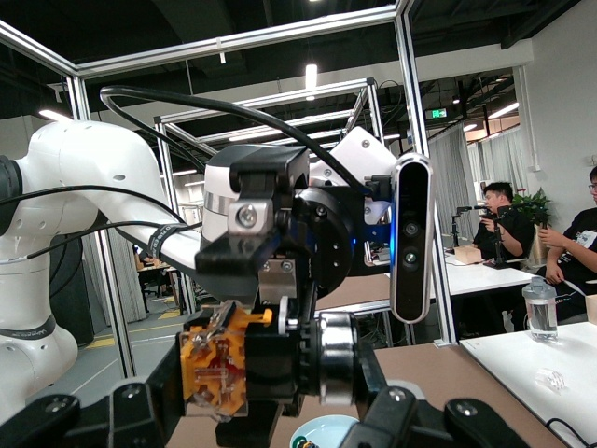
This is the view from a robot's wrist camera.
Which of point <554, 394> or point <310, 24> is the shorter distance from the camera? -> point <554, 394>
Quick one: depth of point <571, 361>, in m? -> The depth is 0.992m.
So how far away from us is point <416, 271> in this picture, in m? -> Approximately 0.218m.
What's the camera depth reading for point <201, 317>, in m? -> Depth: 0.140m.
Is point <328, 389> or is point <24, 335> the farther one from the camera? -> Point <24, 335> is further away.
What is the Euclidean distance between point <328, 389> and point <201, 317>, in m? -> They're about 0.055m apart.
How far is it from point <554, 394> over to point <310, 24>, in m? -> 1.354m or so.
Please give distance of point <571, 361> from point <416, 271>. (Unit: m) -> About 1.089m, straight-line.
